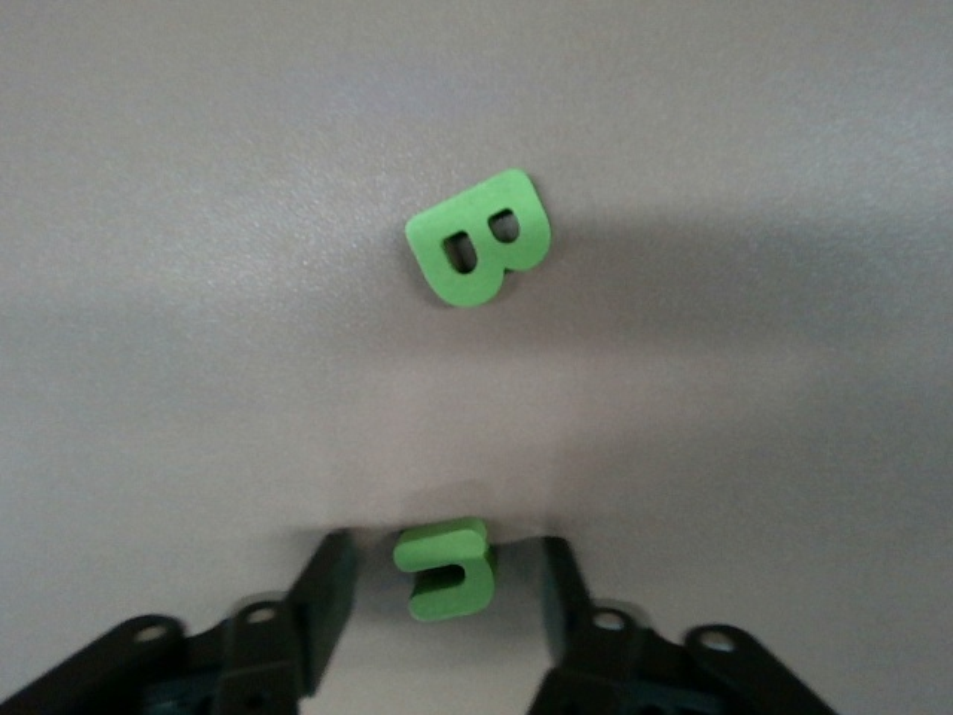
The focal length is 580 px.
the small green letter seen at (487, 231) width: 2.2 cm
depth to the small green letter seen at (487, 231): 13.2 cm
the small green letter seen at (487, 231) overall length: 3.1 cm
